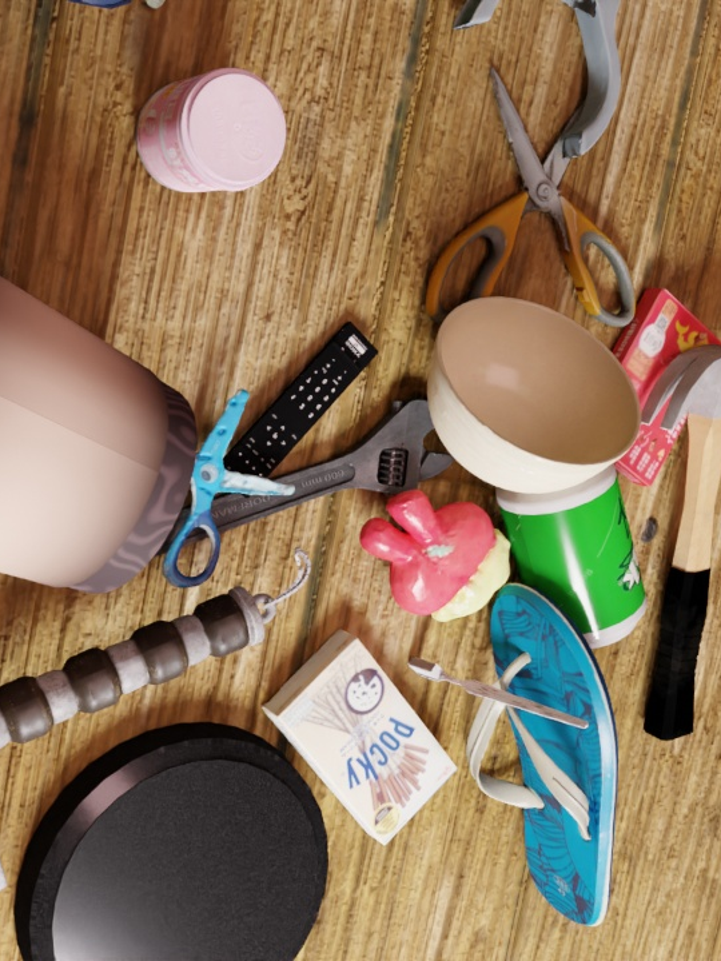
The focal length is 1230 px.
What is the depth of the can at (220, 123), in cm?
72.5
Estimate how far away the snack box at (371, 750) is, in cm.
89.0
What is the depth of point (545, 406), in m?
0.806
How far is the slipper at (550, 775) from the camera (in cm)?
92.3
